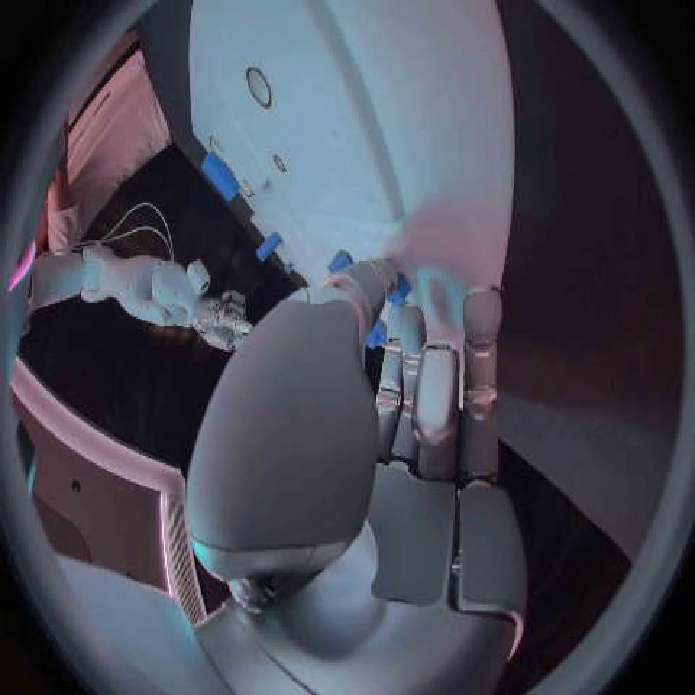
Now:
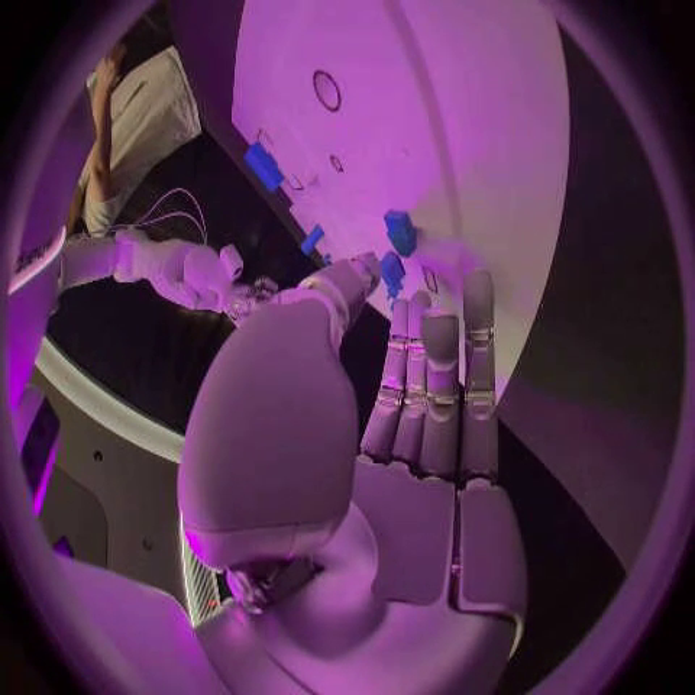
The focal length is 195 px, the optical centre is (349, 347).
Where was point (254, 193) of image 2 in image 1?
[219, 204]
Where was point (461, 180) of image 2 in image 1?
[400, 156]
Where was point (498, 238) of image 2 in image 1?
[450, 217]
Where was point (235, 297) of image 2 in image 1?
[203, 312]
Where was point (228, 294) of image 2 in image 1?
[196, 309]
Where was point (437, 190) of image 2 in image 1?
[376, 173]
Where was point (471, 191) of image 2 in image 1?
[413, 168]
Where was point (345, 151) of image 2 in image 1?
[285, 150]
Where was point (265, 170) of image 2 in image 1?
[220, 178]
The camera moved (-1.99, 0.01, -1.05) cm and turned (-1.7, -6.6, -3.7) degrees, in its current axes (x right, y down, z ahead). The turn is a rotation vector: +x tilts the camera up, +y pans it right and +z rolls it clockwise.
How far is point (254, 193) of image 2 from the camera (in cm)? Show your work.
In image 1: (219, 204)
Lens distortion: too large to triangulate
Depth by eye ≈ 48.8 cm
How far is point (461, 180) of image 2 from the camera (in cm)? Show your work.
In image 1: (400, 156)
Lens distortion: too large to triangulate
Depth by eye ≈ 6.8 cm
